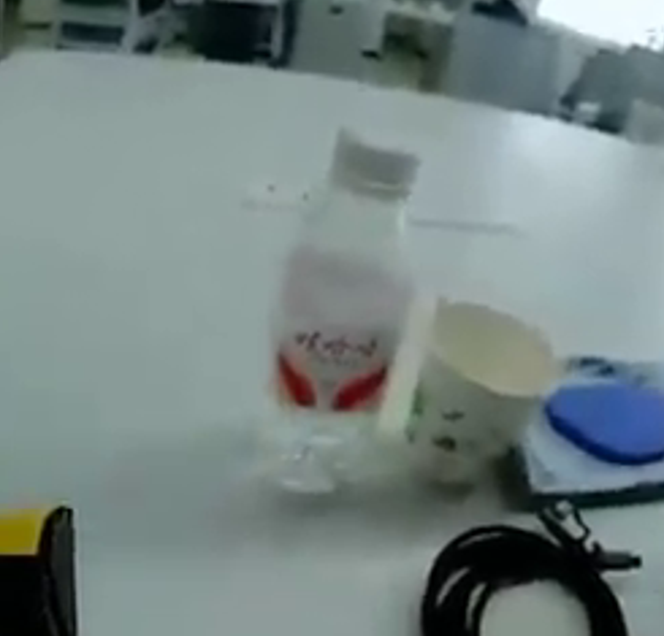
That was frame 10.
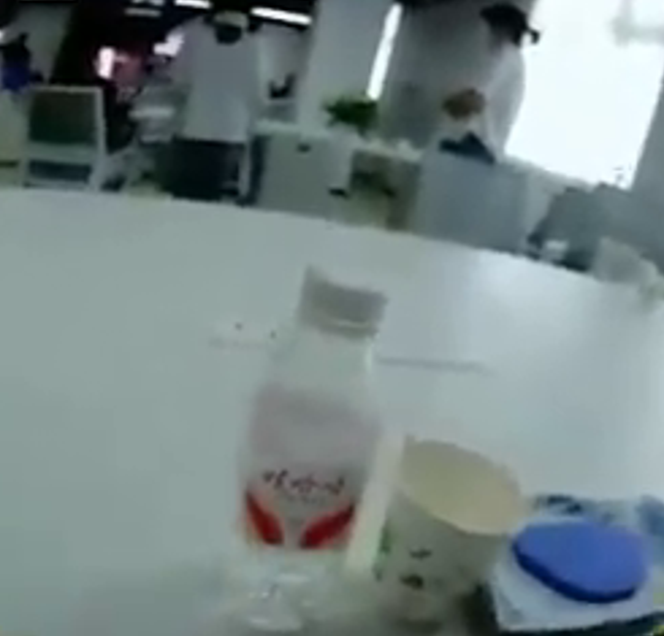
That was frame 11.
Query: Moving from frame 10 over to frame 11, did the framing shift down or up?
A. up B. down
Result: A
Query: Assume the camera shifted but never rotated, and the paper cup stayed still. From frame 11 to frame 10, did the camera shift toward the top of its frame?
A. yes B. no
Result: B
